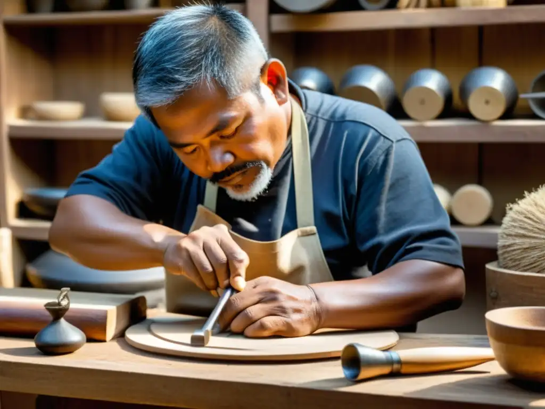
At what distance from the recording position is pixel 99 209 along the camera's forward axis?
1.99 m

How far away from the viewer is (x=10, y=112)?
3.77m

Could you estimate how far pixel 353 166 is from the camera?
1941mm

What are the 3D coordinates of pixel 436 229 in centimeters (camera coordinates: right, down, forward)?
(39, 6, 179)

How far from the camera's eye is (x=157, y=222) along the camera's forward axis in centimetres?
232

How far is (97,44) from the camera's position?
4.01 metres

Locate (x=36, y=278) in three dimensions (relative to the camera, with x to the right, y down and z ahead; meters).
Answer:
(-0.96, 0.30, 3.09)

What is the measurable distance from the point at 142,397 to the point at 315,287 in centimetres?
48

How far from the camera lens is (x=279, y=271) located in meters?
1.86

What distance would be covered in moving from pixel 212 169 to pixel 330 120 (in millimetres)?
440

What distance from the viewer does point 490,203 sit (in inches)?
127

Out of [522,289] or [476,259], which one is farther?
[476,259]

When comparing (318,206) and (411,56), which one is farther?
(411,56)

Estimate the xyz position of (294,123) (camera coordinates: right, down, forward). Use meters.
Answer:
(0.06, -0.21, 1.99)

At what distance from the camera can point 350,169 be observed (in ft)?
6.38

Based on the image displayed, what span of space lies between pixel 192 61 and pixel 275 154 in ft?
1.17

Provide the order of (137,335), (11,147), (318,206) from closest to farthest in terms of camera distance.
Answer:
(137,335) → (318,206) → (11,147)

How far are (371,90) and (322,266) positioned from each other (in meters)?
1.40

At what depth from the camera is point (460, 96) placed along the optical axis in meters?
3.15

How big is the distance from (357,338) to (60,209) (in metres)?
0.95

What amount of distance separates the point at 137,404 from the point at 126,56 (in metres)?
2.66

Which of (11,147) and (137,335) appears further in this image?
(11,147)

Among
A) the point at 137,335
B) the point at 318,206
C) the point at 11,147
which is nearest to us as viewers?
the point at 137,335
